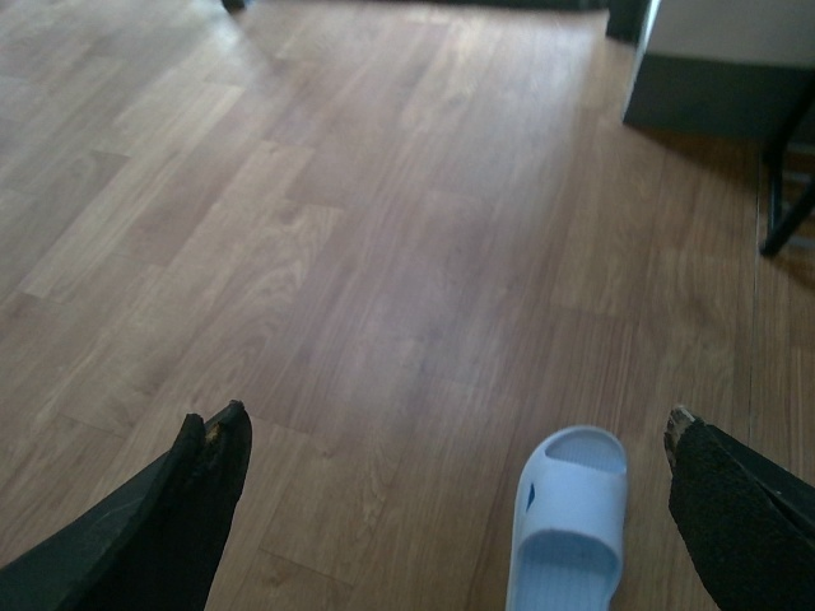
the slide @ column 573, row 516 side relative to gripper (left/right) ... Right.
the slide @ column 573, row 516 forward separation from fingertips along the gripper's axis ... 187 mm.
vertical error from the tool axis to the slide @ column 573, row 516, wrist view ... 268 mm down.
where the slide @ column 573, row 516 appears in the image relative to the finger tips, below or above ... Below.
